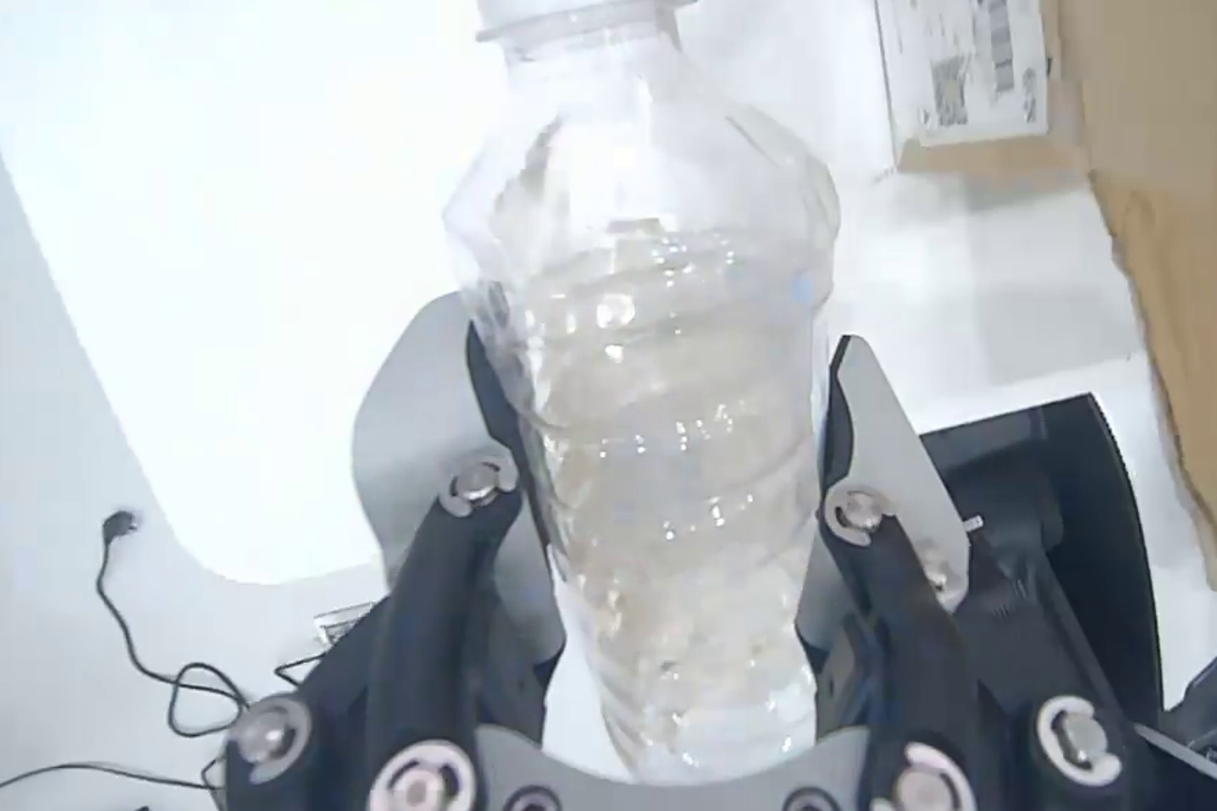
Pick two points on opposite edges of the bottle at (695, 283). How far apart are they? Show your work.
True size ~ 5.5 cm
Edge pixels: (486, 348), (833, 241)
Size in the image = sqrt((833 - 486)**2 + (348 - 241)**2) = 363 px
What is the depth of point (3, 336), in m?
0.933
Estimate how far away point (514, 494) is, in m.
0.089
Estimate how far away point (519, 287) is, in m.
0.091
